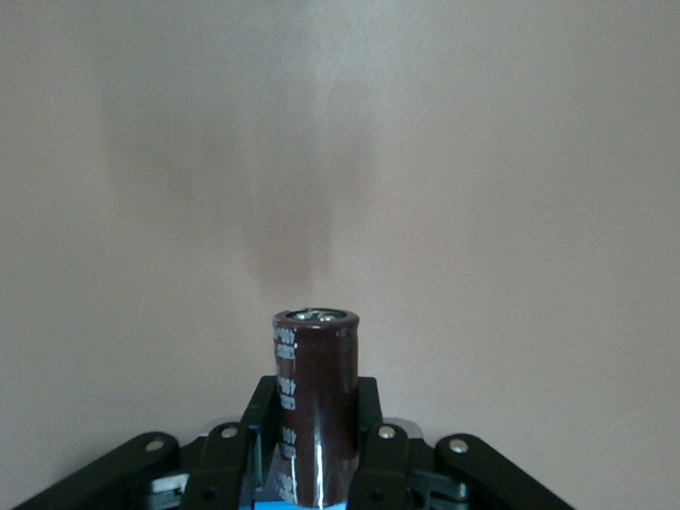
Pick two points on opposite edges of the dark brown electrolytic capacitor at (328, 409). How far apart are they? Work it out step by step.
Physical span: about 2.5 cm
Edge pixels: (281, 409), (357, 409)
Span in pixels = 357 - 281 = 76 px
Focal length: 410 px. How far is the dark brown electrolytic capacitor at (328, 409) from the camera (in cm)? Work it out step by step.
Distance from the camera = focal length * physical span / span in pixels = 410 * 2.5 / 76 = 13.5 cm
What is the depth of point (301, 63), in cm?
21.7
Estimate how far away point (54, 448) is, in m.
0.241
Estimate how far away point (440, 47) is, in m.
0.221
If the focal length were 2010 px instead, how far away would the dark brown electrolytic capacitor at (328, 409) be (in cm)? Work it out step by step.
Distance from the camera = focal length * physical span / span in pixels = 2010 * 2.5 / 76 = 66.1 cm
